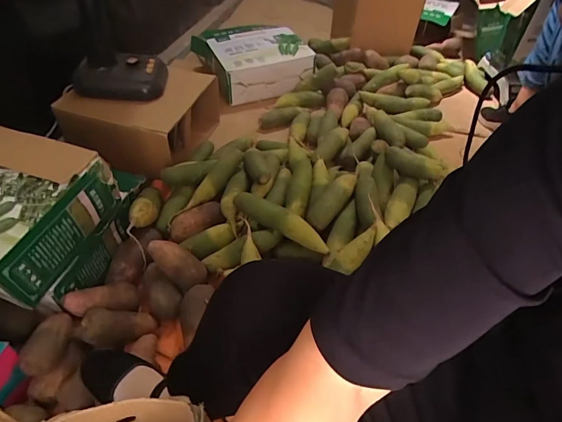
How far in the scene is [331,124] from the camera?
1.30 metres

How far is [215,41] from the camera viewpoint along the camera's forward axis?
1.55 metres

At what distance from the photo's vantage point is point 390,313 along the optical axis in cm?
22.0

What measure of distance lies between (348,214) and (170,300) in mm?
451

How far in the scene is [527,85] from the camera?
1.34 m

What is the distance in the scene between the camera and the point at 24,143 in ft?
2.42

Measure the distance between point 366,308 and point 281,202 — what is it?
2.509 ft

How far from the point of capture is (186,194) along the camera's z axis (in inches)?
39.13

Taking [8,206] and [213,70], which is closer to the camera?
[8,206]

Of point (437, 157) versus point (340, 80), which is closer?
point (437, 157)

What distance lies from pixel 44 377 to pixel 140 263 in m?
0.28

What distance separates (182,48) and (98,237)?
1.26 m

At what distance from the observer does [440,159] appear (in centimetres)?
122.6

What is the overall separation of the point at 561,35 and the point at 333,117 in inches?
27.88

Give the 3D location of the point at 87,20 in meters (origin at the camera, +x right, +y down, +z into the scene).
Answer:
(-0.576, -0.566, 1.139)

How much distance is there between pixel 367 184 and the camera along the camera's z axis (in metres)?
0.92

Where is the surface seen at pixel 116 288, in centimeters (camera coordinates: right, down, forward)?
(-34.2, 16.1, 77.8)

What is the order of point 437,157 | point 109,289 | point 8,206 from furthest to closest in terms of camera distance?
point 437,157 → point 109,289 → point 8,206

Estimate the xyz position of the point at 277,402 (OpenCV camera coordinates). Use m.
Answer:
(-0.002, 0.121, 0.234)

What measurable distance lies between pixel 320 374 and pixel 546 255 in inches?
5.69

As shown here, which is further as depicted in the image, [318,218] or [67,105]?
[67,105]

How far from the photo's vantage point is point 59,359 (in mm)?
649

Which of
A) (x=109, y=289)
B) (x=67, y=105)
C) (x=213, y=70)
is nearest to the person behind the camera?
(x=109, y=289)
